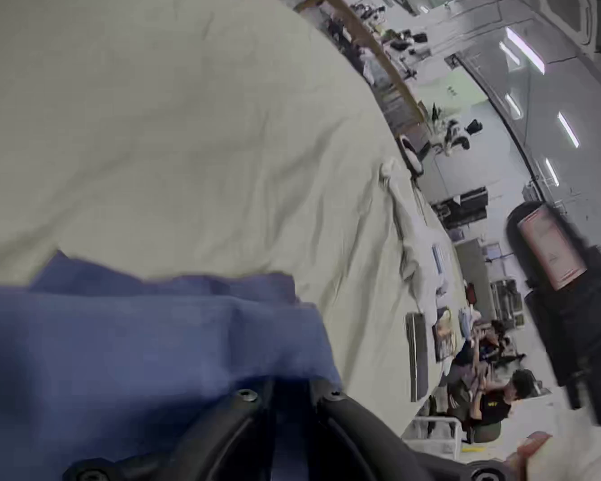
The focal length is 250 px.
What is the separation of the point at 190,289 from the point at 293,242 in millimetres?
113

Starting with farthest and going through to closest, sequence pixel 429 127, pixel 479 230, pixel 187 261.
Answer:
pixel 479 230
pixel 429 127
pixel 187 261

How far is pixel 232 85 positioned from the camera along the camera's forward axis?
236 millimetres

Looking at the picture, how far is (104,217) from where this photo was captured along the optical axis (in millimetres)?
113

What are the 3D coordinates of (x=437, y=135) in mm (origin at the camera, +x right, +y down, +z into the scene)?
(2142, -1691, 3484)

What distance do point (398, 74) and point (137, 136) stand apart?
193.0cm

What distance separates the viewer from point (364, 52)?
347.9 cm

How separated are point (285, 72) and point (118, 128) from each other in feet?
0.981

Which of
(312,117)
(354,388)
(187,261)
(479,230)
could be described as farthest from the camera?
(479,230)

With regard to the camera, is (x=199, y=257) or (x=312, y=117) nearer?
(x=199, y=257)

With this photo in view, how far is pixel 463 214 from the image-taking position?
5.759 metres

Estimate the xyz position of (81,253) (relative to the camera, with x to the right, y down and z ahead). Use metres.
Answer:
(-0.110, 0.003, 0.098)

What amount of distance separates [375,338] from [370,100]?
815mm

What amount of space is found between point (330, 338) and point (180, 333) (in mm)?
165

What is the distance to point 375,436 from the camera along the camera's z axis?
0.062 m

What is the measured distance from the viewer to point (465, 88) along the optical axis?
3762mm

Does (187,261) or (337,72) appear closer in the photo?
(187,261)

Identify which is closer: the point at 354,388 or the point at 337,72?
the point at 354,388

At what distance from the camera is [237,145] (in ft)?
0.703

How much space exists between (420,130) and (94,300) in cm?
481.2

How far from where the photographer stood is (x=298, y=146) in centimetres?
29.1

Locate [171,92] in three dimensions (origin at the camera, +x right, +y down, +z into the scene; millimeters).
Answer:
(-104, -126, 173)

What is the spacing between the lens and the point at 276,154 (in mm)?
254
